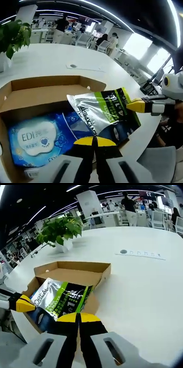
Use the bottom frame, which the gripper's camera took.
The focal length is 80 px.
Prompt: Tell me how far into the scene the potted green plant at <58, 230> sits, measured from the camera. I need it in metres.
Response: 0.482 m, roughly.

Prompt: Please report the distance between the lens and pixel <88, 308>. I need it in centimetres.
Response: Somewhere near 18.6 cm.

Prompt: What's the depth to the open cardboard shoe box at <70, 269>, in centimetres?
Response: Approximately 40.2 cm.

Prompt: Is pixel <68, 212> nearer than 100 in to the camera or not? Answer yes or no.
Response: no

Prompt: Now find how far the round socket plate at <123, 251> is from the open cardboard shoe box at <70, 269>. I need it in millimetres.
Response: Roughly 301 mm.

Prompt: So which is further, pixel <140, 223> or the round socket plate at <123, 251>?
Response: I'd go with pixel <140, 223>.

